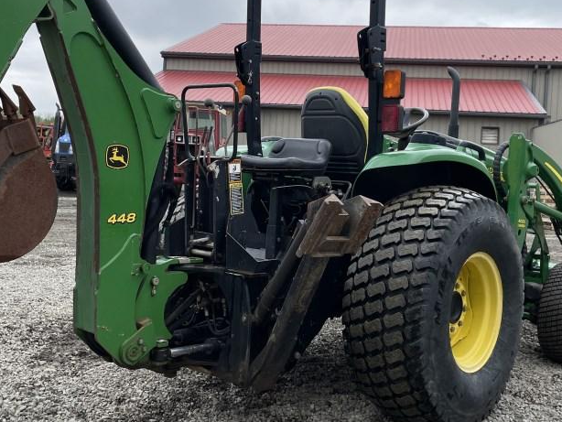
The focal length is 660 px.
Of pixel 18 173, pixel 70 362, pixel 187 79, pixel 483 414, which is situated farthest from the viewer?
pixel 187 79

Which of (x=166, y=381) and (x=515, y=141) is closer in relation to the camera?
(x=166, y=381)

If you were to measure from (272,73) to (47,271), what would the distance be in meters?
17.5

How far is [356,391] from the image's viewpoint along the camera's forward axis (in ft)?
11.5

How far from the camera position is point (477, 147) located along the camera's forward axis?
14.7 ft

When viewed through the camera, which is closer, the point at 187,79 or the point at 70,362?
the point at 70,362

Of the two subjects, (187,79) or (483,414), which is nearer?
(483,414)

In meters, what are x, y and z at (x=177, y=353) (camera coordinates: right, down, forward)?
(-0.42, 0.58, 2.73)

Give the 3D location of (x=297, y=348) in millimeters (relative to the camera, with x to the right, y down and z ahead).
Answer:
(71, 611, 3009)

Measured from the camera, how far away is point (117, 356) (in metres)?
2.61

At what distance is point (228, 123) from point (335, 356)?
157cm

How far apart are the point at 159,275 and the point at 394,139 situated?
1.72 m

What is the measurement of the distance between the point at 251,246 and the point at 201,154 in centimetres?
49

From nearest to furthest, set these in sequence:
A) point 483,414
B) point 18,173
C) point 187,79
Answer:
point 18,173 < point 483,414 < point 187,79

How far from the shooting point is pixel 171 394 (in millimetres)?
3384

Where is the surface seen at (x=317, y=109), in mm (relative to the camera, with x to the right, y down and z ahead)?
(193, -544, 3504)

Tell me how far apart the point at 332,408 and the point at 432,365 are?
708mm

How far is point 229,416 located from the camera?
3.11 metres

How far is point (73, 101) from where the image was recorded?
8.10ft

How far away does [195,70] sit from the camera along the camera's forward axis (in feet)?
80.1

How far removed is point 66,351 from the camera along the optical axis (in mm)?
4111

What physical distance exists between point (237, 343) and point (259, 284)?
0.27m

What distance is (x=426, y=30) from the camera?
27552mm
